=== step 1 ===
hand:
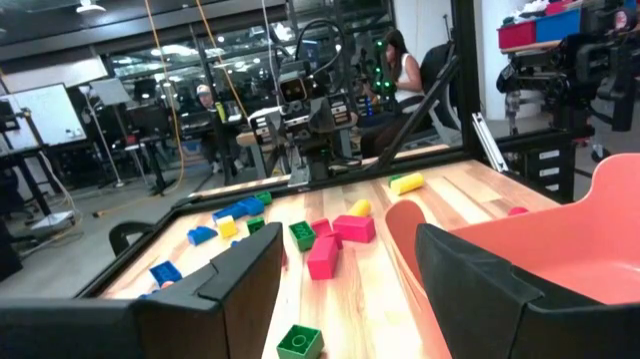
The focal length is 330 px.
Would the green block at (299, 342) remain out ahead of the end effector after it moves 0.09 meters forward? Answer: yes
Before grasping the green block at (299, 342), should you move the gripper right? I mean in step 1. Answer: no
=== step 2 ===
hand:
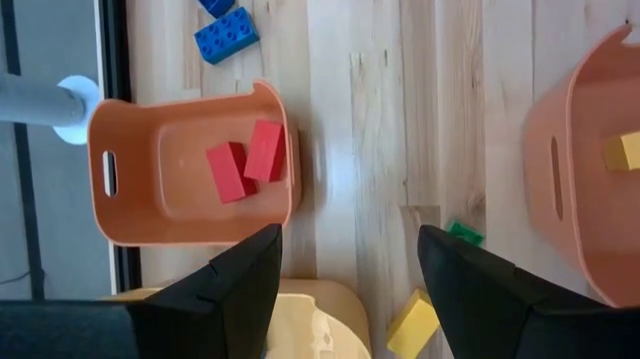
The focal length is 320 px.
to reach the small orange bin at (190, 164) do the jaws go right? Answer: no
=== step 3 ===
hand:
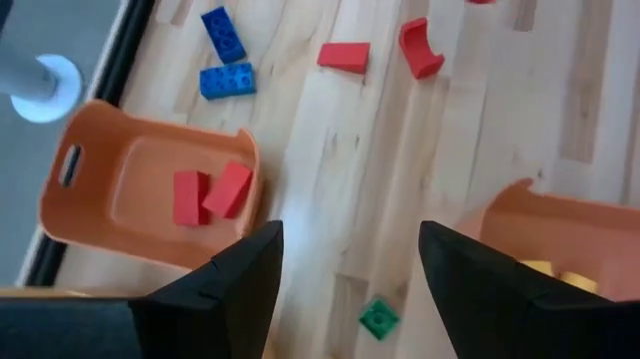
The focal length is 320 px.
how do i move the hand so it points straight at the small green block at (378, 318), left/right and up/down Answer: right by 0.047 meters; down by 0.192 meters
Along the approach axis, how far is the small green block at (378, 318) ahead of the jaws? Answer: 0.170 meters
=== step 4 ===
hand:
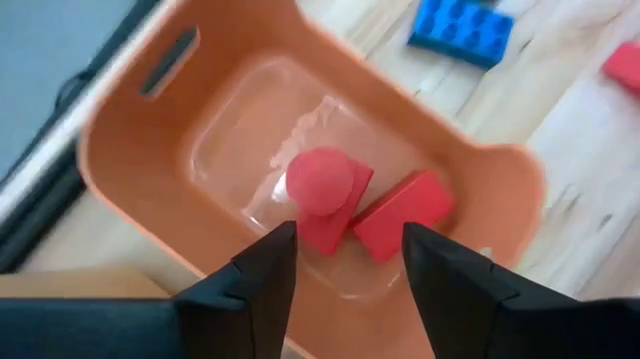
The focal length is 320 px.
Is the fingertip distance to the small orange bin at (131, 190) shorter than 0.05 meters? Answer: no
